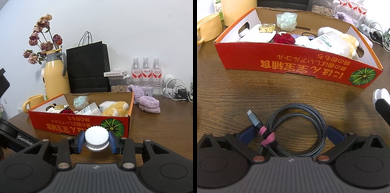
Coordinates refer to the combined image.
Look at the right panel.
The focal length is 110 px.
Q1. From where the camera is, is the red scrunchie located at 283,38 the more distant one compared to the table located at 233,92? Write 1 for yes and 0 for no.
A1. 1

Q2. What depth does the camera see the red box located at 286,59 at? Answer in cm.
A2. 17.8

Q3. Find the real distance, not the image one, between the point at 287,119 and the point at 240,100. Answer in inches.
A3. 3.4

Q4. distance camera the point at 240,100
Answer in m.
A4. 0.176

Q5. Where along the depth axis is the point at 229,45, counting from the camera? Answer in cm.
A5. 14.9

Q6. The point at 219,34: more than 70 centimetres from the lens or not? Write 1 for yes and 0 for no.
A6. 0

